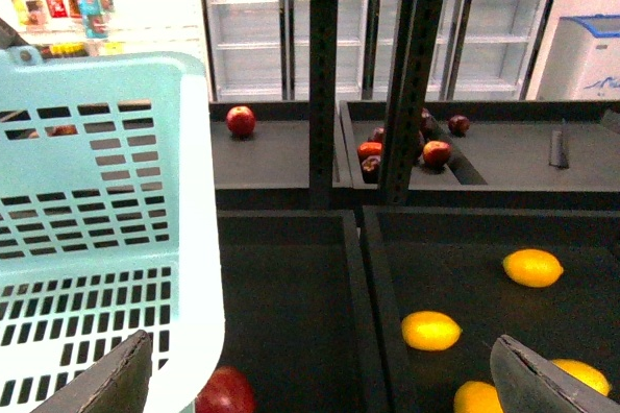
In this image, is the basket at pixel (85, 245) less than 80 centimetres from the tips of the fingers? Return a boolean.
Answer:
true
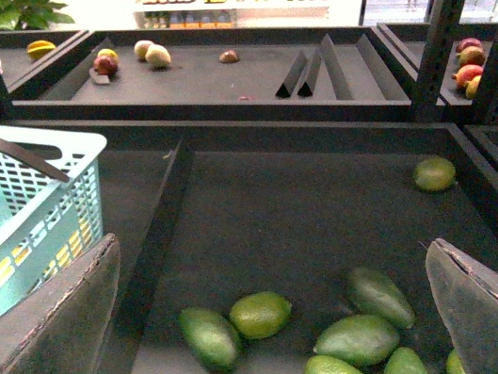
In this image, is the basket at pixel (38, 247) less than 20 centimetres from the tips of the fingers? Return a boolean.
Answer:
false
